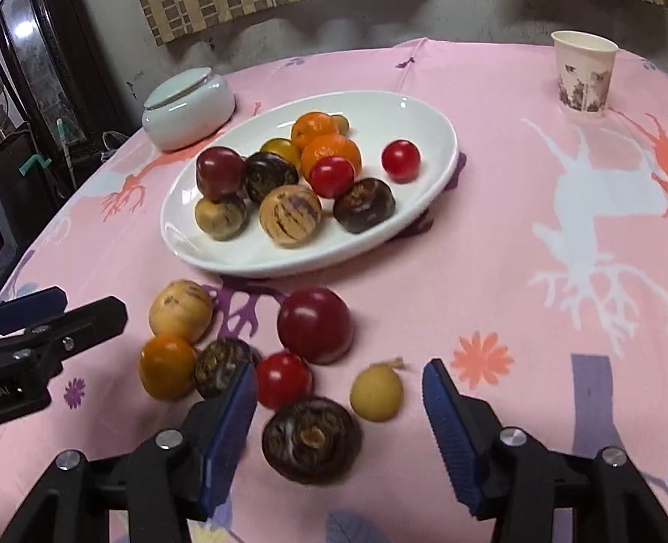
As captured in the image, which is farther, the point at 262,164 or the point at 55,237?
the point at 55,237

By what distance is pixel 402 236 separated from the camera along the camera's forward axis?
9.60 inches

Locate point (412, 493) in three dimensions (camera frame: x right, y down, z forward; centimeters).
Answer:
(3.5, 10.1, 14.1)

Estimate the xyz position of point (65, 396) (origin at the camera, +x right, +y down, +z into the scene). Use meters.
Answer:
(-0.222, 0.102, 0.225)

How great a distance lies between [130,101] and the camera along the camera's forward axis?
1.284 m

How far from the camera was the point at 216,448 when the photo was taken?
0.251 feet

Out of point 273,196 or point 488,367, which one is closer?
point 488,367

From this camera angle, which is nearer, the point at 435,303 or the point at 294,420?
the point at 294,420

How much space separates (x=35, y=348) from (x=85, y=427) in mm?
157

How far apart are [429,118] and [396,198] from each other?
0.308ft

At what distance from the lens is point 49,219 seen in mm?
1457

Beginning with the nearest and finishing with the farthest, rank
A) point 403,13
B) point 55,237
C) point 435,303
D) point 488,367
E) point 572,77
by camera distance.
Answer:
point 488,367, point 435,303, point 572,77, point 55,237, point 403,13

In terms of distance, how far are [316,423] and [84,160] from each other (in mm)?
1652

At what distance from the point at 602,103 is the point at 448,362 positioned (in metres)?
0.322

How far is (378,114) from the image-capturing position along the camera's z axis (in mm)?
336

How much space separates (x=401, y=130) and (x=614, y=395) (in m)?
0.276

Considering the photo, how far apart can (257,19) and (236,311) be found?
1075 millimetres

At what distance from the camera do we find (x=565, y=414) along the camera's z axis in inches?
5.56

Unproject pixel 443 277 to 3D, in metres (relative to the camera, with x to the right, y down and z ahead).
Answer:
(0.067, 0.004, 0.215)

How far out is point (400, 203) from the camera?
256mm

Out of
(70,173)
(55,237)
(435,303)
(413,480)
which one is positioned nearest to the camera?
(413,480)

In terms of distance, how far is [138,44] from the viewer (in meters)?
1.059

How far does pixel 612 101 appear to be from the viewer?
292mm
